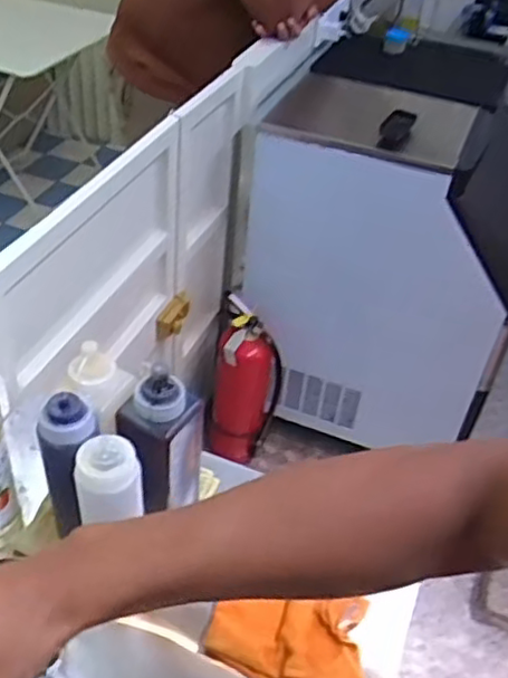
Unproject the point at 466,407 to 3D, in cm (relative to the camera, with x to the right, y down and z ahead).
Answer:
(50.4, 16.3, 174.2)

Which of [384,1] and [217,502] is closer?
[217,502]

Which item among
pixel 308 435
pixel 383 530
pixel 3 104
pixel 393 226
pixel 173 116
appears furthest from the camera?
pixel 3 104

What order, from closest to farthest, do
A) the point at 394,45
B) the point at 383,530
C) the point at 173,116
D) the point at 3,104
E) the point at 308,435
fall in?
the point at 383,530 → the point at 173,116 → the point at 394,45 → the point at 308,435 → the point at 3,104

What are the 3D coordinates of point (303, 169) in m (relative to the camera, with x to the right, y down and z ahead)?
(0.098, -0.340, 1.464)

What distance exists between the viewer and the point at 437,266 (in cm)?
152.0

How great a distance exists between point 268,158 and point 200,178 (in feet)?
0.509

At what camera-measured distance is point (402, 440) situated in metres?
1.867

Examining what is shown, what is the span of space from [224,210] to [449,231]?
0.499 m

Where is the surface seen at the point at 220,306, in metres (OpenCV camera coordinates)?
(-0.082, -0.078, 1.751)

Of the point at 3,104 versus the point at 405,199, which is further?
the point at 3,104

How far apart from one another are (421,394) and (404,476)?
1393mm

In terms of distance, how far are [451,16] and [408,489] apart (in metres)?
2.108

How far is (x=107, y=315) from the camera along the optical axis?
1.519m

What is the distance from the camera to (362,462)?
0.425m

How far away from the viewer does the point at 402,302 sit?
1608 millimetres

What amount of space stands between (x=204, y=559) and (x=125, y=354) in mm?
1227

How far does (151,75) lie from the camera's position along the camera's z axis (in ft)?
6.252

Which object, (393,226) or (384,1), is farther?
(384,1)

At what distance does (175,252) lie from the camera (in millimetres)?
1493

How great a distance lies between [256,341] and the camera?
5.591ft

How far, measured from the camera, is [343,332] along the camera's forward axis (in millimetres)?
1701

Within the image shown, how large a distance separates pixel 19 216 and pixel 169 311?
4.963ft
